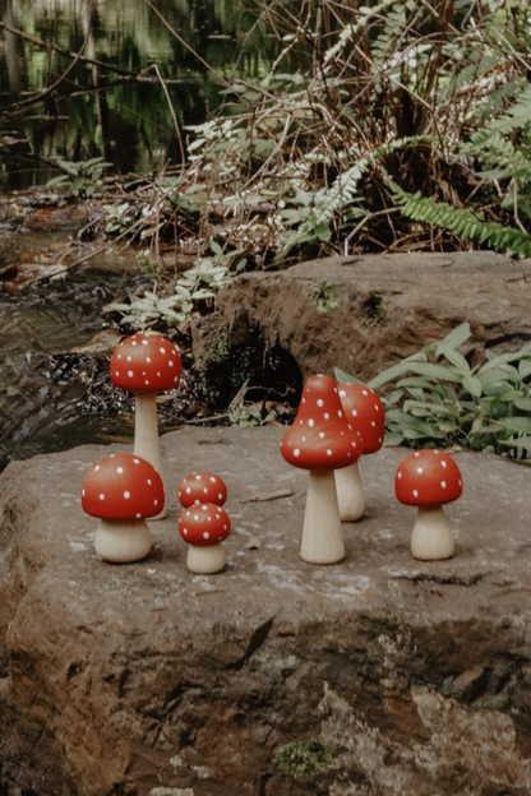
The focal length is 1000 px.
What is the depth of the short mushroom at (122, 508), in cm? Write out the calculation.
Opposite edges: (122, 452), (122, 563)
Actual span ≈ 31.6 cm
Apparent span = 563 - 452 = 111 px
Depth = focal length × actual span / apparent span = 1000 × 31.6 / 111 = 284.7 cm
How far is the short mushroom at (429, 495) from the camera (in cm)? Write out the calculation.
Opposite edges: (429, 449), (429, 561)
Actual span ≈ 32.3 cm
Apparent span = 561 - 449 = 112 px
Depth = focal length × actual span / apparent span = 1000 × 32.3 / 112 = 288.4 cm
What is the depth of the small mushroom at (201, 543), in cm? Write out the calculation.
Opposite edges: (204, 503), (204, 574)
Actual span ≈ 19.9 cm
Apparent span = 574 - 503 = 71 px
Depth = focal length × actual span / apparent span = 1000 × 19.9 / 71 = 280.3 cm
